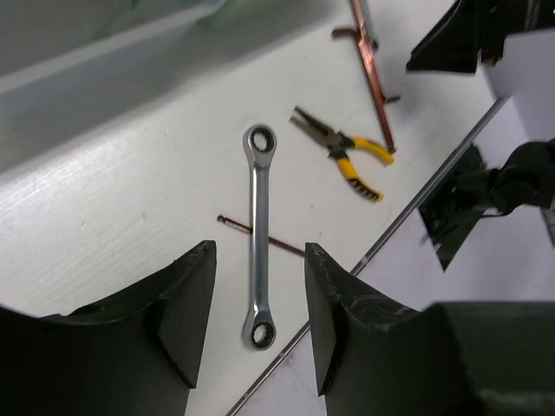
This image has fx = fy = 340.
gripper advance to level with the small silver wrench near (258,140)	210 mm.
